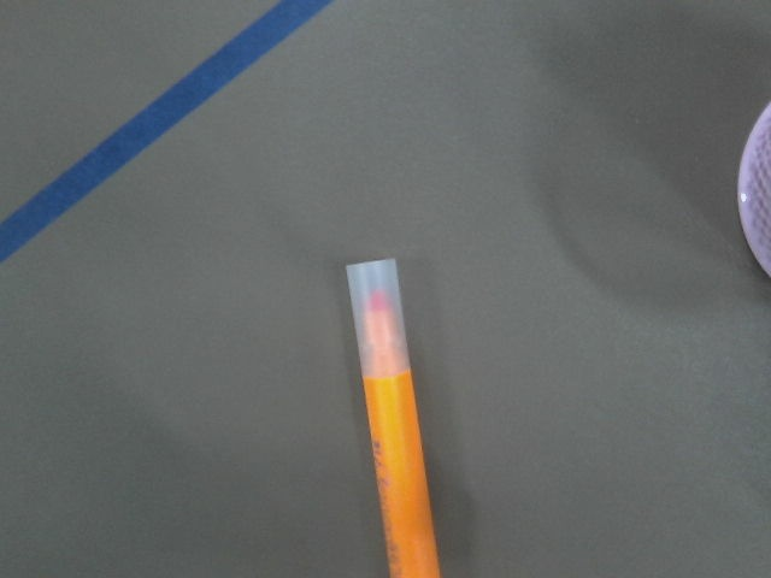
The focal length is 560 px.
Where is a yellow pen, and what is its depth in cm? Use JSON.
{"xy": [374, 279], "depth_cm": 17.3}
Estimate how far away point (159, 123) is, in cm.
18.1
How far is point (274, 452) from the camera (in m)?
0.186
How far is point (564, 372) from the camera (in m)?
0.184
